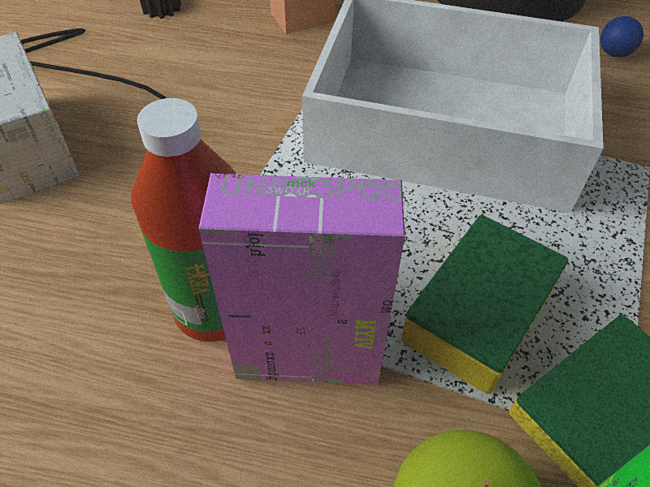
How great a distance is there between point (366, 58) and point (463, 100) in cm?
11.2

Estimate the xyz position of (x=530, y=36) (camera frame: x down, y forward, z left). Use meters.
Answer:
(-0.192, 0.559, -0.191)

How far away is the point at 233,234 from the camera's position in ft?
0.927

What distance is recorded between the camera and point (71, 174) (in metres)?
0.521

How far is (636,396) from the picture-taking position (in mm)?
377

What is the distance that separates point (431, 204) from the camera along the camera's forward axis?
0.507m

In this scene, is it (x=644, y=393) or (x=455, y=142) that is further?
(x=455, y=142)

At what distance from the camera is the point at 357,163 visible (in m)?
0.522

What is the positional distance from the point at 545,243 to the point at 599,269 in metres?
0.044

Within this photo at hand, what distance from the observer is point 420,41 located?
0.592 m

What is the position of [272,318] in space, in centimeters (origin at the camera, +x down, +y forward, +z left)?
(4.3, 34.3, 3.0)

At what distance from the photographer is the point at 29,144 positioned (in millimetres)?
480

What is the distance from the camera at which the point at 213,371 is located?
41.5cm

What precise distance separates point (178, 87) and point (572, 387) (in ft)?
1.483

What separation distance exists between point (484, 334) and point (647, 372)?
108 millimetres

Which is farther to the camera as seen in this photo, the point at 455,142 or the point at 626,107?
the point at 626,107

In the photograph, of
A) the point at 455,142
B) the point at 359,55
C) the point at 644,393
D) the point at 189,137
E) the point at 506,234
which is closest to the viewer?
the point at 189,137

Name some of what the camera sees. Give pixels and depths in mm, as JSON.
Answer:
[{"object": "ball", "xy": [621, 36], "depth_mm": 612}, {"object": "box", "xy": [304, 273], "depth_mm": 306}]
